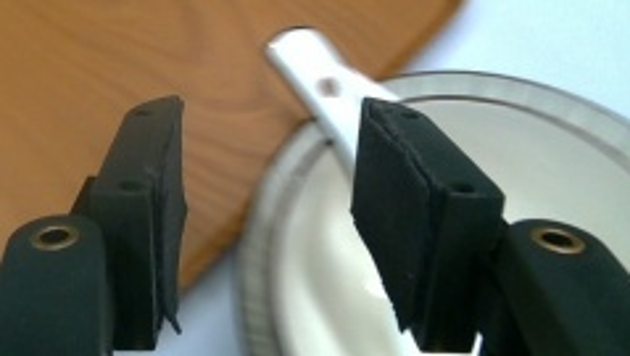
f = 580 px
Estimate how far from the lens the white utensil handle at column 320, row 88 is.
A) 0.16 m B) 0.09 m
Answer: A
What's the depth to point column 135, row 262?
A) 0.13 m B) 0.07 m
Answer: B
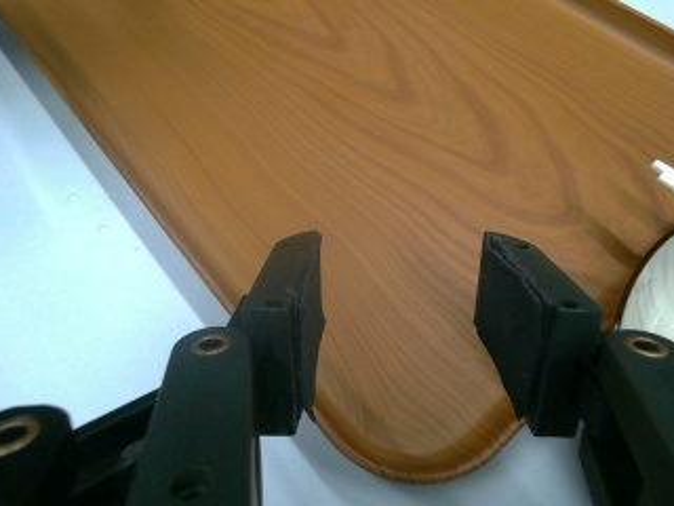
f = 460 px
Estimate how far from the lens the tray at column 390, row 104 is.
A) 0.22 m B) 0.13 m
Answer: A
What's the depth to point column 203, row 372?
A) 0.14 m B) 0.06 m C) 0.30 m D) 0.66 m
Answer: B
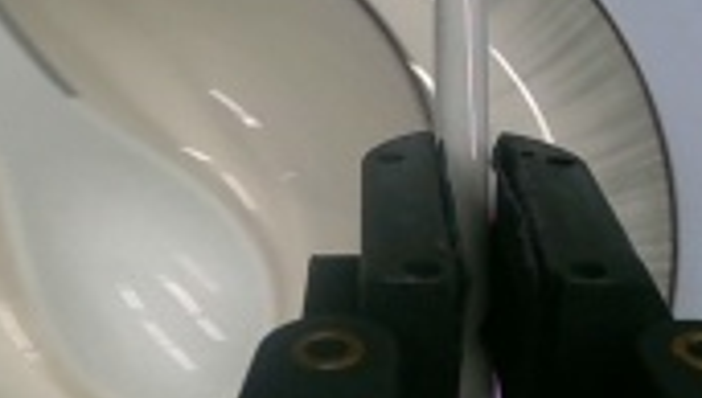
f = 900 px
Estimate how far from the lens the striped plate at column 568, row 34 is.
A) 0.31 m B) 0.21 m
Answer: B
What's the depth to the white spoon at column 75, row 240?
A) 0.17 m B) 0.54 m C) 0.31 m
Answer: A
